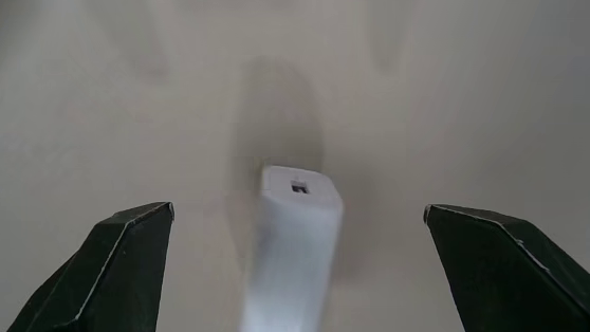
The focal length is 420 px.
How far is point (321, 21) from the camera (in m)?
0.14
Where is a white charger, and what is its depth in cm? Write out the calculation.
Location: (293, 258)
Edge pixels: (253, 256), (331, 266)
Size in pixels = √((331 - 253)² + (266 - 256)²) = 79 px
True size ≈ 2.3 cm
Distance = focal length × true size / size in pixels = 420 × 2.3 / 79 = 12.2 cm
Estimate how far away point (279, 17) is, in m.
0.14
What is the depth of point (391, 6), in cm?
13.8
